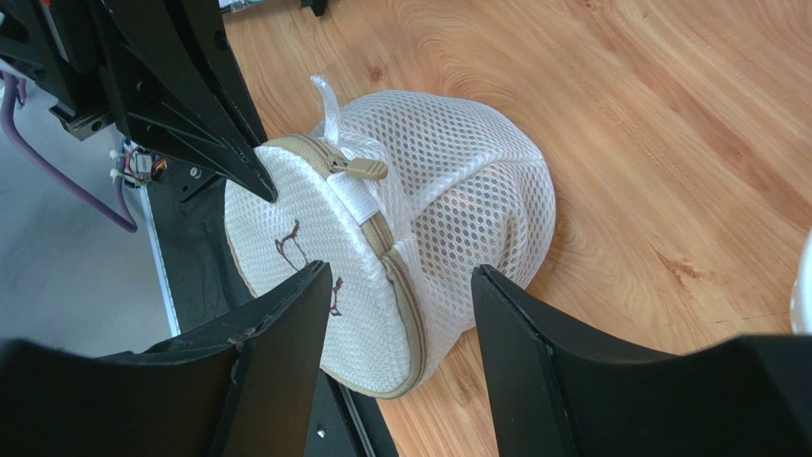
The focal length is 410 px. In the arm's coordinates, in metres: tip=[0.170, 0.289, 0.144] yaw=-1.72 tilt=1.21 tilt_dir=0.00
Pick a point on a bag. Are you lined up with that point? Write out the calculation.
Bag: at (448, 191)
Spot straight below the gripper: (437, 291)
Gap right in the picture: about 0.008 m
Gap up in the picture: about 0.049 m
Picture right, in the arm's axes = (cos(yaw), sin(yaw)) = (cos(-1.72), sin(-1.72)) = (-0.149, -0.989)
Picture up, in the arm's axes = (-sin(yaw), cos(yaw)) = (0.989, -0.149)
Move = gap right * picture right + gap up * picture up = 0.008 * (-0.149, -0.989) + 0.049 * (0.989, -0.149) = (0.047, -0.015) m
Goal = tip + move = (0.170, 0.289) + (0.047, -0.015) = (0.217, 0.274) m
Length of the move = sqrt(0.047^2 + (-0.015)^2) = 0.049 m
Lined up (within 0.02 m)? 0.049 >= 0.02, so no
